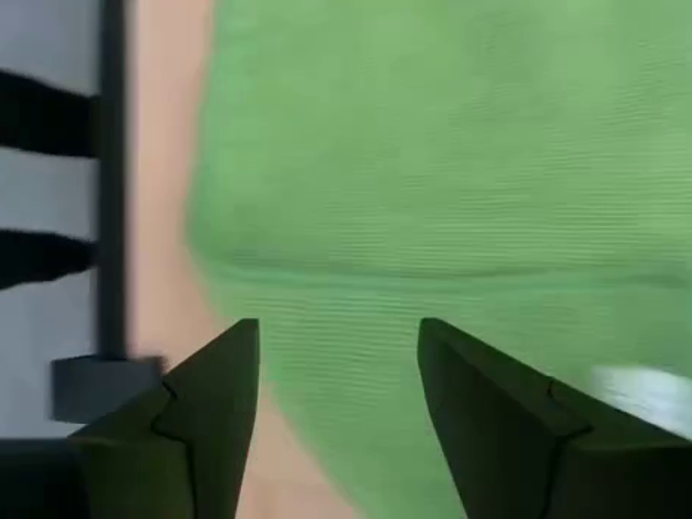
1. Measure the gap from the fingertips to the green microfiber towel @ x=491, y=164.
7.8 cm
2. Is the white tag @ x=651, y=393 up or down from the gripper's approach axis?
Down
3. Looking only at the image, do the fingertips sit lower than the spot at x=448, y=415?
No
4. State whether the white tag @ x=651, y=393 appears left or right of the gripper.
Right
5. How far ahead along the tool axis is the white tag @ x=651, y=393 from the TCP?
1.2 cm
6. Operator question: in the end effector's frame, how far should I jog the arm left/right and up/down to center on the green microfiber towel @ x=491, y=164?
Right 4.8 cm, then up 2.9 cm
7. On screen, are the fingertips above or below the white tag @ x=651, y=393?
Above
